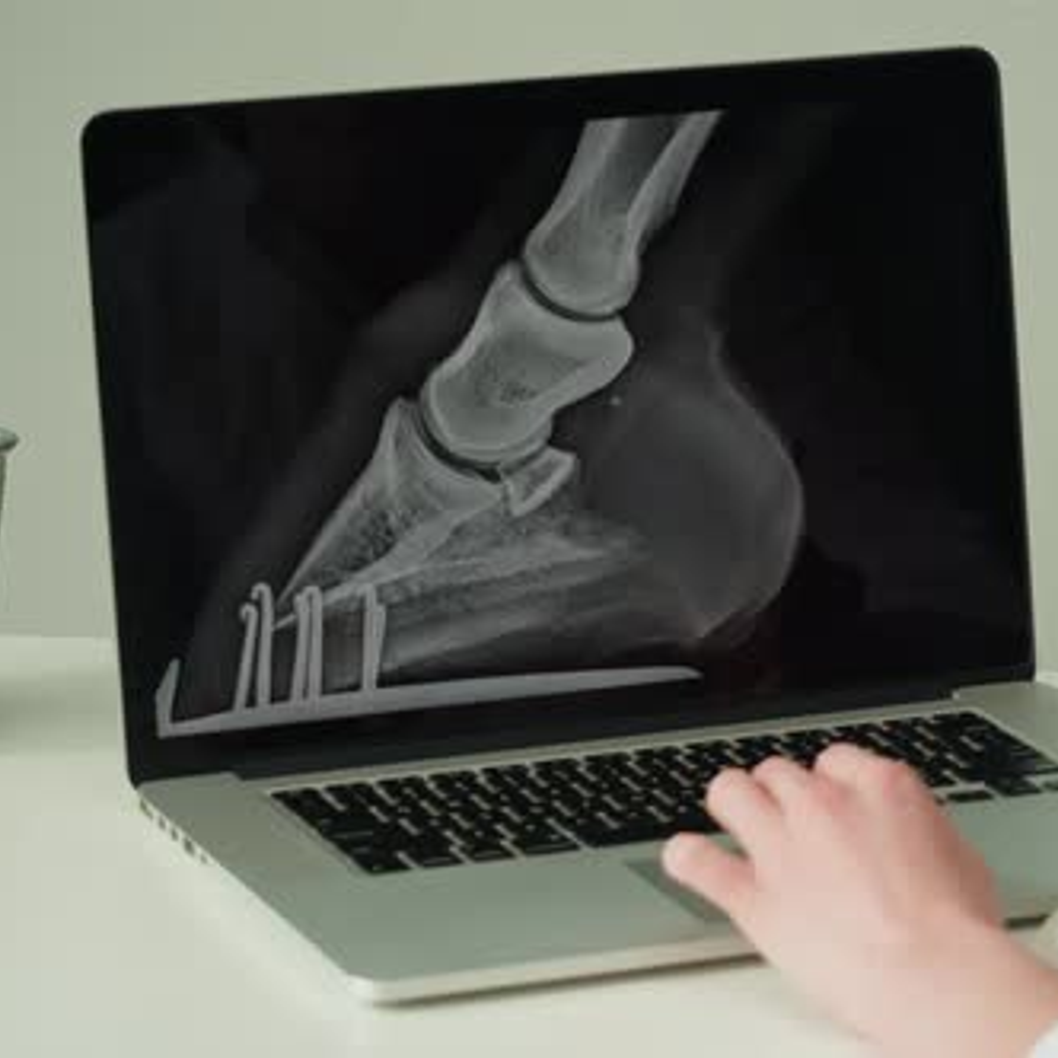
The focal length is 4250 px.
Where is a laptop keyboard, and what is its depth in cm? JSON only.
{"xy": [635, 795], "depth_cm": 146.3}
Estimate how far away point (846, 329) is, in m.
1.57
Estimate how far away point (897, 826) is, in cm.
131.7
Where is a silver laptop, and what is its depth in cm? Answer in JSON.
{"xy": [572, 501], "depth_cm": 153.8}
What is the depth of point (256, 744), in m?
1.50
